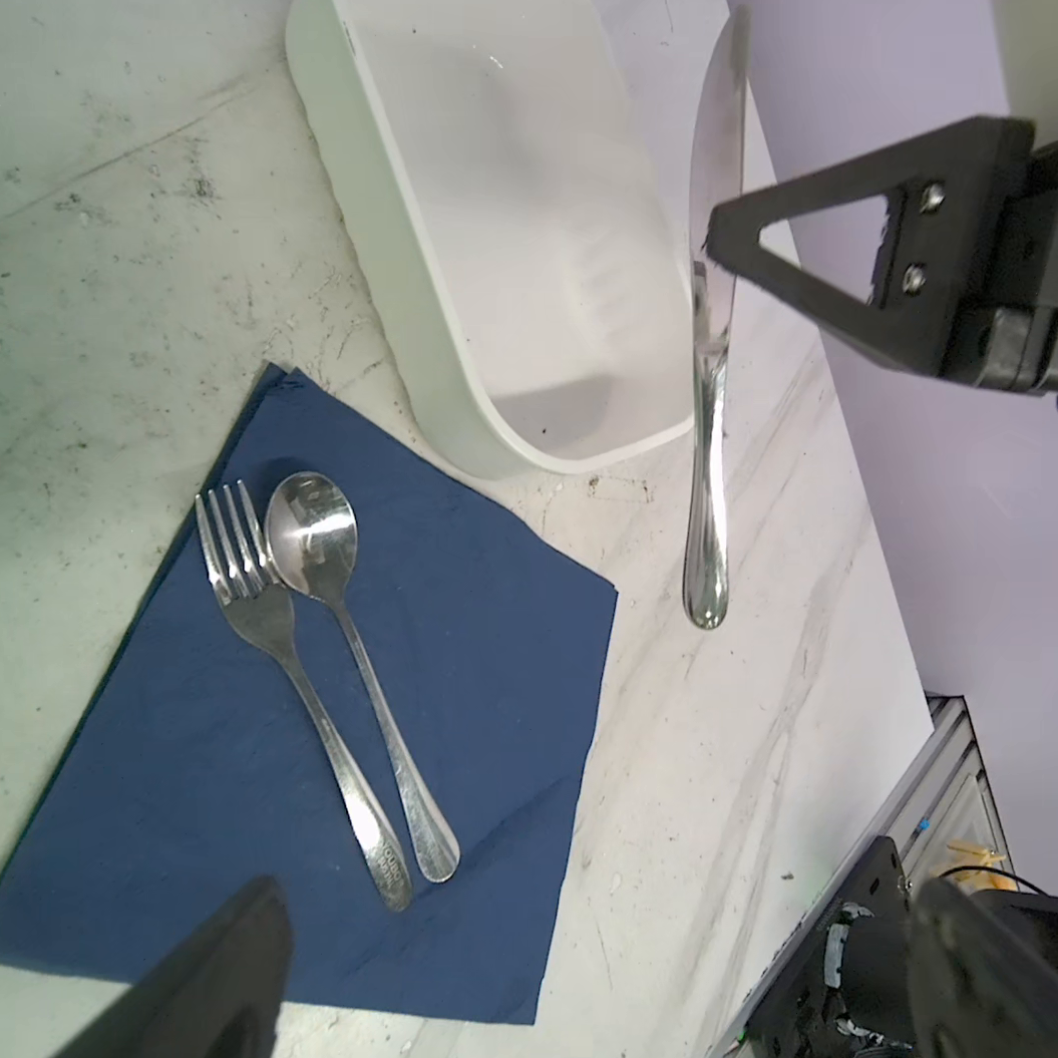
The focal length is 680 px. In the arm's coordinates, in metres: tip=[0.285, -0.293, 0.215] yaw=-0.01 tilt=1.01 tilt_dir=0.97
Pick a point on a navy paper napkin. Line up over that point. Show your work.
Navy paper napkin: pixel (194, 794)
Going straight down, the gripper lands at: (218, 835)
Error right in the picture ≈ -0.009 m
Error up in the picture ≈ 0.013 m
Picture right, in the arm's axes = (cos(yaw), sin(yaw)) = (cos(-0.01), sin(-0.01)) = (1.000, -0.010)
Picture up, in the arm's axes = (-sin(yaw), cos(yaw)) = (0.010, 1.000)
Move = error right × picture right + error up × picture up = -0.009 × (1.000, -0.010) + 0.013 × (0.010, 1.000) = (-0.009, 0.013) m
New position = tip + move = (0.285, -0.293) + (-0.009, 0.013) = (0.276, -0.280) m
Distance to move = √((-0.009)² + 0.013²) = 0.016 m
Already lined up (within 0.02 m)? 0.016 < 0.02, so yes
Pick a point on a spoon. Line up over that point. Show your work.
Spoon: pixel (307, 518)
Going straight down, the gripper lands at: (218, 835)
Error right in the picture ≈ 0.007 m
Error up in the picture ≈ 0.101 m
Picture right, in the arm's axes = (cos(yaw), sin(yaw)) = (cos(-0.01), sin(-0.01)) = (1.000, -0.010)
Picture up, in the arm's axes = (-sin(yaw), cos(yaw)) = (0.010, 1.000)
Move = error right × picture right + error up × picture up = 0.007 × (1.000, -0.010) + 0.101 × (0.010, 1.000) = (0.008, 0.101) m
New position = tip + move = (0.285, -0.293) + (0.008, 0.101) = (0.293, -0.192) m
Distance to move = √(0.008² + 0.101²) = 0.101 m
Already lined up (within 0.02 m)? 0.101 ≥ 0.02, so no
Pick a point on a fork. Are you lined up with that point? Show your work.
Fork: pixel (254, 598)
Going straight down, the gripper lands at: (218, 835)
Error right in the picture ≈ 0.000 m
Error up in the picture ≈ 0.077 m
Picture right, in the arm's axes = (cos(yaw), sin(yaw)) = (cos(-0.01), sin(-0.01)) = (1.000, -0.010)
Picture up, in the arm's axes = (-sin(yaw), cos(yaw)) = (0.010, 1.000)
Move = error right × picture right + error up × picture up = 0.000 × (1.000, -0.010) + 0.077 × (0.010, 1.000) = (0.001, 0.077) m
New position = tip + move = (0.285, -0.293) + (0.001, 0.077) = (0.286, -0.216) m
Distance to move = √(0.001² + 0.077²) = 0.077 m
Lined up (within 0.02 m)? 0.077 ≥ 0.02, so no
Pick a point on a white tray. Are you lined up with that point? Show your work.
White tray: pixel (467, 104)
Going straight down, the gripper lands at: (218, 835)
Error right in the picture ≈ 0.069 m
Error up in the picture ≈ 0.346 m
Picture right, in the arm's axes = (cos(yaw), sin(yaw)) = (cos(-0.01), sin(-0.01)) = (1.000, -0.010)
Picture up, in the arm's axes = (-sin(yaw), cos(yaw)) = (0.010, 1.000)
Move = error right × picture right + error up × picture up = 0.069 × (1.000, -0.010) + 0.346 × (0.010, 1.000) = (0.072, 0.345) m
New position = tip + move = (0.285, -0.293) + (0.072, 0.345) = (0.357, 0.052) m
Distance to move = √(0.072² + 0.345²) = 0.352 m
Lined up (within 0.02 m)? 0.352 ≥ 0.02, so no
